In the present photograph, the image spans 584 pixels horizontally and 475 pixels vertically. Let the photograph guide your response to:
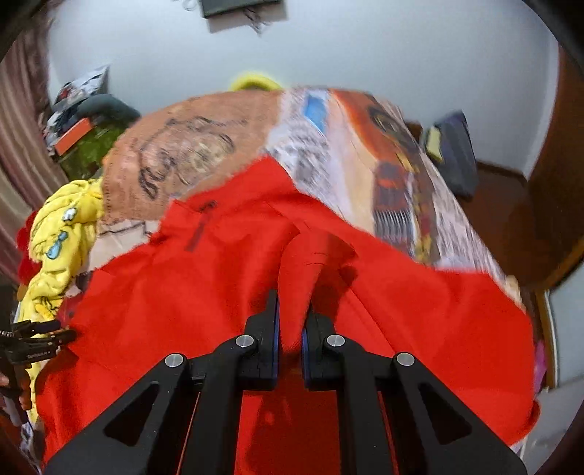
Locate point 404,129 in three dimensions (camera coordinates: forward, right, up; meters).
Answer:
(0.442, 0.298, 0.277)

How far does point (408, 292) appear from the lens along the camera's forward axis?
0.156 m

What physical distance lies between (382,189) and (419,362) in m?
0.306

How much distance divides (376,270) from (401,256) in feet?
0.126

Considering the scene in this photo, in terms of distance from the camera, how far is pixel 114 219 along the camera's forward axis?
0.393 metres

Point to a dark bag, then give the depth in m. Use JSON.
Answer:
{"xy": [452, 153], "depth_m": 0.875}

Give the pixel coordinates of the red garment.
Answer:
(182, 299)

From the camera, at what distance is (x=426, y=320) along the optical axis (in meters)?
0.141

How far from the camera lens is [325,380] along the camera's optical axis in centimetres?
6.5

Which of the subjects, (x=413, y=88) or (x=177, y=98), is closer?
(x=413, y=88)

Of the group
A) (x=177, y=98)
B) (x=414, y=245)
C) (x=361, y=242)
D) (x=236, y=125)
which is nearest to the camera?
(x=361, y=242)

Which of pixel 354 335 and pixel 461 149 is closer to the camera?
pixel 354 335

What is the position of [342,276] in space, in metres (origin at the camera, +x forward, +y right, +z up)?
(0.164, 0.044, -0.027)

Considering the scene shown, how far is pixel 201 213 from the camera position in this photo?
28.9cm

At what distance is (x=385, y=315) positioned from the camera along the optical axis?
0.458 feet

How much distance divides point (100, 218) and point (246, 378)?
21.11 inches

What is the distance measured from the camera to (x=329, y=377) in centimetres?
6.5

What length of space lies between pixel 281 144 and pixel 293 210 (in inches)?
5.80

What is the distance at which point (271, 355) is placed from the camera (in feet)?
0.235
